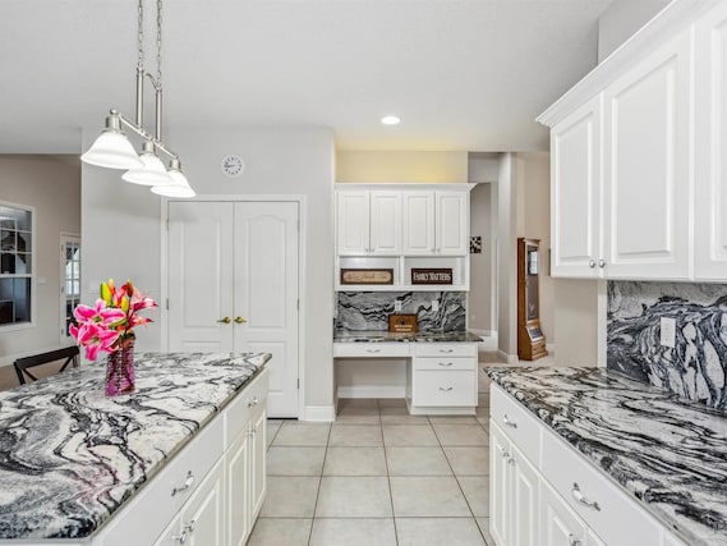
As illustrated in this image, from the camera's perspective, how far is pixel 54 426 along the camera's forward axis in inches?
52.7

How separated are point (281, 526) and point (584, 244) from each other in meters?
2.17

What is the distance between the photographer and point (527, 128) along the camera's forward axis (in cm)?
408

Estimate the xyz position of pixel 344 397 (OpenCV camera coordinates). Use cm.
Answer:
(-22, 140, 470)

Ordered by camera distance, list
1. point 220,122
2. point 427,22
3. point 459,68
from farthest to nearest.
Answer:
1. point 220,122
2. point 459,68
3. point 427,22

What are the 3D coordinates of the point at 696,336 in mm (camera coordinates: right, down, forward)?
(1303, 249, 1621)

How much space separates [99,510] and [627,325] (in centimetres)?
219

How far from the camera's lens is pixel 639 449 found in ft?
3.80

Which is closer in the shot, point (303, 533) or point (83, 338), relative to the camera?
point (83, 338)

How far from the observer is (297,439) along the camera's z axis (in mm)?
3575

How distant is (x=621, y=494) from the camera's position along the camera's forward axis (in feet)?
3.43

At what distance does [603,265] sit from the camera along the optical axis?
170 cm

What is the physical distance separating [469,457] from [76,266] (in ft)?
24.9

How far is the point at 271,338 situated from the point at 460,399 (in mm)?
1949

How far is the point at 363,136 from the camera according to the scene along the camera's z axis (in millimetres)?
4218

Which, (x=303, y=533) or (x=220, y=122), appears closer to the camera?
(x=303, y=533)

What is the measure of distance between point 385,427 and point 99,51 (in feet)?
11.9

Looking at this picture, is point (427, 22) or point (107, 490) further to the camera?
point (427, 22)

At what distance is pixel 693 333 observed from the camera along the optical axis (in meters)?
1.64

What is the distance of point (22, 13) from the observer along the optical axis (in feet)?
7.51

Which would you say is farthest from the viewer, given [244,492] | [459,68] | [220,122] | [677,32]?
[220,122]

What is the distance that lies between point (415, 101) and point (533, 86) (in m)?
0.89

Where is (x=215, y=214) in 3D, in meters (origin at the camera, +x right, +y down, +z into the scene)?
(-1.44, -0.57, 4.04)
